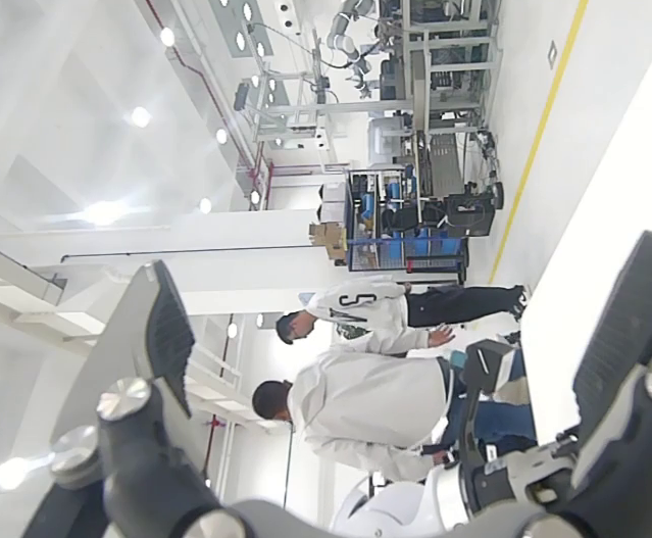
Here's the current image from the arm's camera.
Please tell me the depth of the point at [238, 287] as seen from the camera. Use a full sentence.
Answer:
The camera is separated from the point at [238, 287] by 5.57 metres.
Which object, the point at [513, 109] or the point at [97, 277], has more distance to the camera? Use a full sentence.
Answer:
Between the point at [513, 109] and the point at [97, 277], the greater distance from the camera belongs to the point at [97, 277].
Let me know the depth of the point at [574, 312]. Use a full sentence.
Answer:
The picture puts the point at [574, 312] at a depth of 0.57 metres.
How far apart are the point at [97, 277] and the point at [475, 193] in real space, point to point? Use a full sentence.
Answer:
Measured point to point, the point at [97, 277] and the point at [475, 193] are 4.35 metres apart.
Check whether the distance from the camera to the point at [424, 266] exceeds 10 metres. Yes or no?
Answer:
no
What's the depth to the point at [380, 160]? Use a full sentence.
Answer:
The range from the camera to the point at [380, 160] is 4.64 metres.
